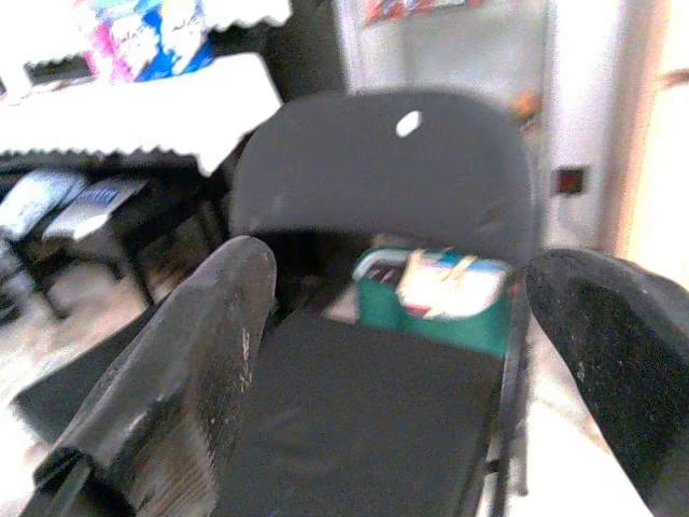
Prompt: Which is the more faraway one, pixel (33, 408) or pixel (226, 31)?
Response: From the camera's viewpoint, the farther of pixel (33, 408) and pixel (226, 31) is pixel (226, 31).

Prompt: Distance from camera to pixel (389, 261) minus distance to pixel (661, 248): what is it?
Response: In this image, pixel (389, 261) is behind pixel (661, 248) by roughly 44.2 cm.

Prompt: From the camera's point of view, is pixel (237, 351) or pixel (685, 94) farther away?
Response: Comparing pixel (237, 351) and pixel (685, 94), the more distant object is pixel (685, 94).

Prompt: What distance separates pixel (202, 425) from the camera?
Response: In camera coordinates, pixel (202, 425) has a depth of 6.3 cm.

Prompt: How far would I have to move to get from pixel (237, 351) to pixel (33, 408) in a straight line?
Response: Going straight from pixel (237, 351) to pixel (33, 408) covers 105.4 cm.

